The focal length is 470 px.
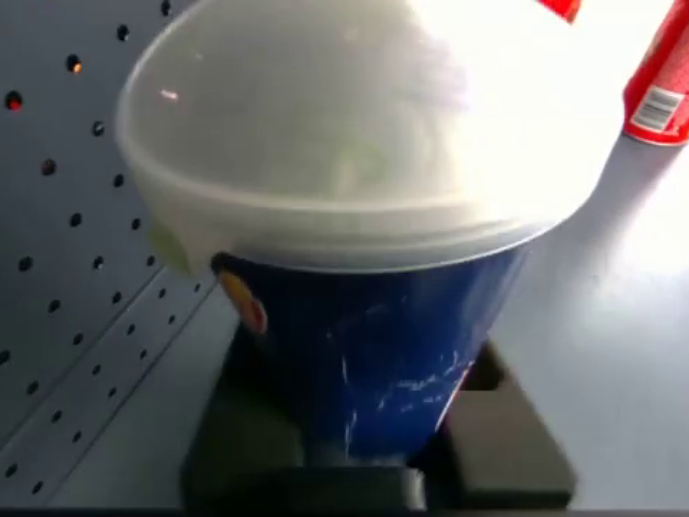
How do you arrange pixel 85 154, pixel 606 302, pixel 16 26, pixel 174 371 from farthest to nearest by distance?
pixel 606 302
pixel 174 371
pixel 85 154
pixel 16 26

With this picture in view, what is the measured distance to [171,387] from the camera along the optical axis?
0.801 ft

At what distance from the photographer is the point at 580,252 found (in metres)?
0.325

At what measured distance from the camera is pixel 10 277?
155mm

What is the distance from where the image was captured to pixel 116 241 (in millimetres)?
200

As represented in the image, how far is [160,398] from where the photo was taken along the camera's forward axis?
0.239 metres

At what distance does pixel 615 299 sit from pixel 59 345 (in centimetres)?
30.4

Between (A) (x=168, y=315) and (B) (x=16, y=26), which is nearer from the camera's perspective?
(B) (x=16, y=26)

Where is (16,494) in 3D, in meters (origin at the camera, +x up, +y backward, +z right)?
(-0.099, -0.186, -0.137)

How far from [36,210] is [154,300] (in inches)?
3.45

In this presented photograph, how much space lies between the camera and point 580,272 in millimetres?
312

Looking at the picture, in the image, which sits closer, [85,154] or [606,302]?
[85,154]

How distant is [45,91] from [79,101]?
0.014 metres

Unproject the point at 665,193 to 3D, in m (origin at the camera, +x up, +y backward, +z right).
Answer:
(0.049, -0.370, 0.241)

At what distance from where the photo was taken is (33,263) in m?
0.163

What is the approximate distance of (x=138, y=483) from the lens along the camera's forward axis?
211mm

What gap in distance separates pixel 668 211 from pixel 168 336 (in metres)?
0.355

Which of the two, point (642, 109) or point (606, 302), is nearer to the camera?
point (606, 302)

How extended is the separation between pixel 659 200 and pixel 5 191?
0.408 meters

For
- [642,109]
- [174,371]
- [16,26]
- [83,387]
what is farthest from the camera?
[642,109]

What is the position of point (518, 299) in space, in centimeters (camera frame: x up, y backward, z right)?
(-2.5, -29.6, 10.6)

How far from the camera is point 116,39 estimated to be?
172 millimetres

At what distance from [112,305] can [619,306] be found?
28.4 cm
